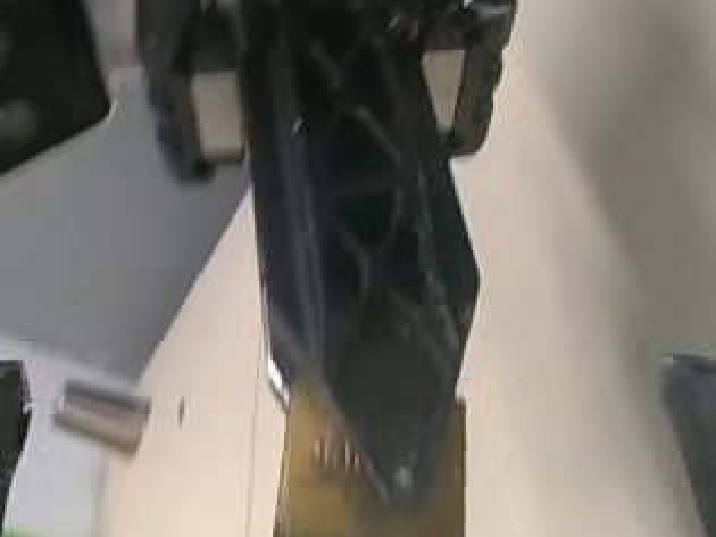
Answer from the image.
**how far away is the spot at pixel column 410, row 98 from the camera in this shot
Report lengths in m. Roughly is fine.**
The spot at pixel column 410, row 98 sits about 0.13 meters away.

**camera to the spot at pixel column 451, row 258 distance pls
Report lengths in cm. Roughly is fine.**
Roughly 12 centimeters from the viewpoint.

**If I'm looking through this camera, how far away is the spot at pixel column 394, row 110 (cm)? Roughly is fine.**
Depth: 13 centimeters.

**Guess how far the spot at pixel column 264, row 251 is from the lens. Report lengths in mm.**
Close to 123 millimeters.

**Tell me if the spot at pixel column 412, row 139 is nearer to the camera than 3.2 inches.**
nope

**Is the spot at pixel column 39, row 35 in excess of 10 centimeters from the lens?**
yep

